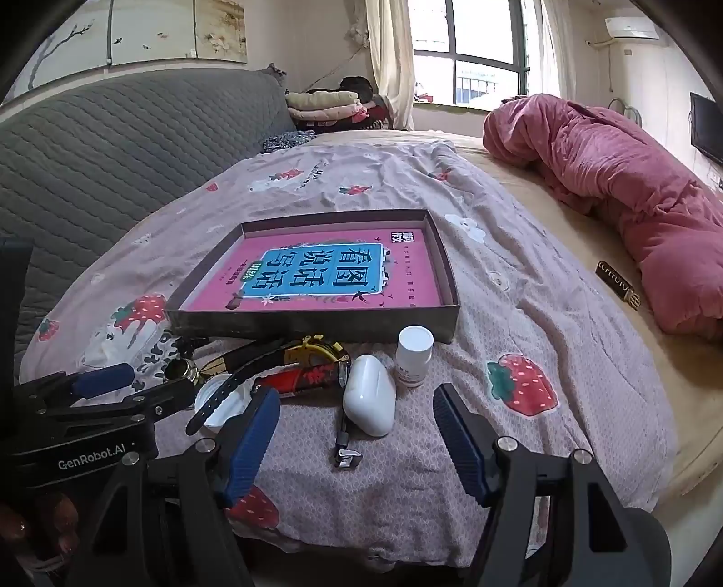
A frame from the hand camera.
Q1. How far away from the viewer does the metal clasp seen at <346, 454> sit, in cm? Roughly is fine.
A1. 15

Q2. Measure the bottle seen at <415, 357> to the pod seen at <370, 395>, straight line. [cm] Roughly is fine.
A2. 4

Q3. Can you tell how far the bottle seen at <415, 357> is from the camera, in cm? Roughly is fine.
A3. 19

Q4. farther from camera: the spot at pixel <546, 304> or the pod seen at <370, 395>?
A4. spot at pixel <546, 304>

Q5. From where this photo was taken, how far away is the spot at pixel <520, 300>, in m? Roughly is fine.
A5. 0.28

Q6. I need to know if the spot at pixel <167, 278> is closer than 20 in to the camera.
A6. yes

